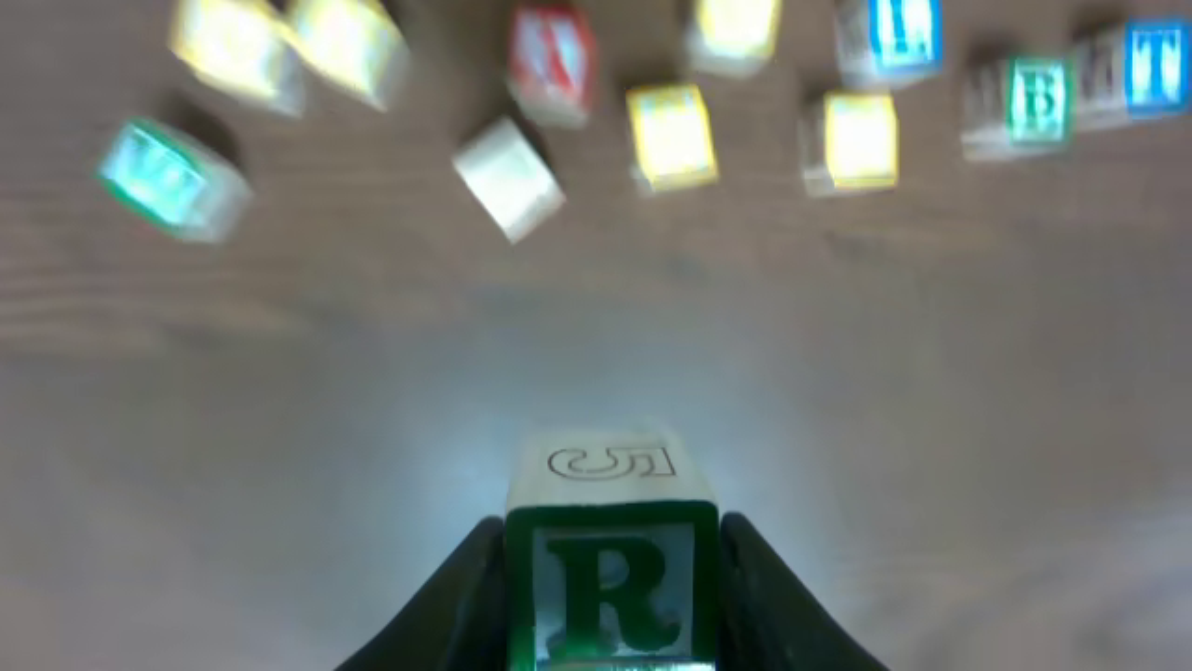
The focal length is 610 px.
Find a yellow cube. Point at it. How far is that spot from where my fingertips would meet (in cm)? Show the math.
Where the fingertips would meet: at (594, 550), depth ≈ 9.5 cm
Yellow cube: at (667, 112), depth ≈ 24.3 cm
Ahead = object depth - fingertip depth = 24.3 - 9.5 = 14.8 cm
Right of the fingertips ≈ 2.8 cm
Down from the fingertips ≈ -12.3 cm
Straight-line distance = sqrt(ahead^2 + right^2 + down^2) = sqrt(14.8^2 + 2.8^2 + (-12.3)^2) = 19.4 cm
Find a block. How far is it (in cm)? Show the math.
Location: (162, 174)
Opposite edges: (149, 218), (200, 144)
Apparent size = sqrt((200 - 149)^2 + (218 - 144)^2) = 90 px
Physical size ≈ 3.4 cm
Depth = focal length * physical size / apparent size = 610 * 3.4 / 90 = 23.0 cm
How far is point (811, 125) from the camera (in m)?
0.268
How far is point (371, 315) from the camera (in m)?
0.273
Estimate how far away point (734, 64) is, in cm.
27.3
